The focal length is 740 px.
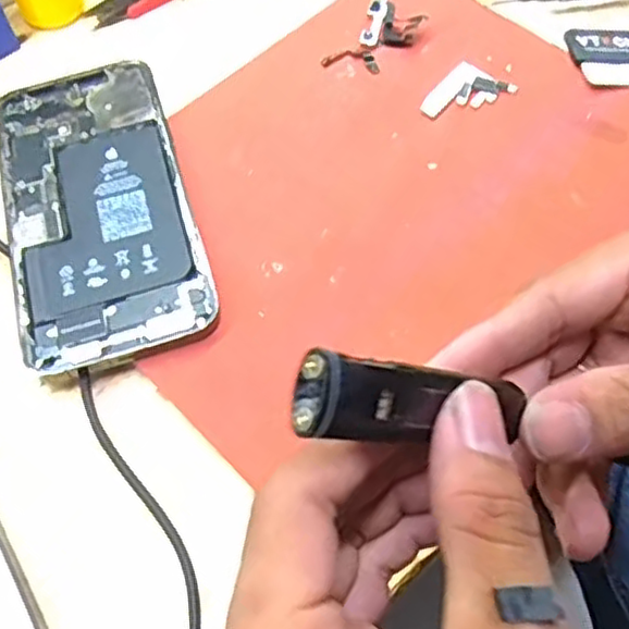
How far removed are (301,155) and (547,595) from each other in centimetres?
23.4

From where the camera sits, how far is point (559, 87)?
0.341m

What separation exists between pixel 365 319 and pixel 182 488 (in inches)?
3.62

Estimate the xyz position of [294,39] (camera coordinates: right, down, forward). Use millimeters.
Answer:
(-10, -136, 365)

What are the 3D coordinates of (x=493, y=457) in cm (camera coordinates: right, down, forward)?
(3.8, 3.0, 16.0)

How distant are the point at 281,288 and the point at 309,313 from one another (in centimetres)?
1.6

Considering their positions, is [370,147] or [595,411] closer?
[595,411]

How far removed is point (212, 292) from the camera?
294mm

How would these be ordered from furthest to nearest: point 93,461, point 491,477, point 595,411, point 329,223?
1. point 329,223
2. point 93,461
3. point 595,411
4. point 491,477

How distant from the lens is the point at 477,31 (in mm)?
363

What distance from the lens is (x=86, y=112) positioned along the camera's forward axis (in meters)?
0.344

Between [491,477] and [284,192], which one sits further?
[284,192]

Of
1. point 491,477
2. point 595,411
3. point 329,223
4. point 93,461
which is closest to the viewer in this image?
point 491,477

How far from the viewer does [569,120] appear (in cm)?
33.2

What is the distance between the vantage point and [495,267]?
299 mm

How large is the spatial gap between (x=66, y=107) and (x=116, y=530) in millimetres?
203

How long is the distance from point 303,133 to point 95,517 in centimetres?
18.7

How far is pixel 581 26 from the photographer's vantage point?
37.2cm

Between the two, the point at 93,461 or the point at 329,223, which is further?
the point at 329,223

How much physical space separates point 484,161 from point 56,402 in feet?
0.671

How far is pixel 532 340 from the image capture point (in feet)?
0.704

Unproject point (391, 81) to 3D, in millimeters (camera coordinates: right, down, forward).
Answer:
(36, -110, 349)

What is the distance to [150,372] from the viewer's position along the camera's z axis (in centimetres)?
28.1
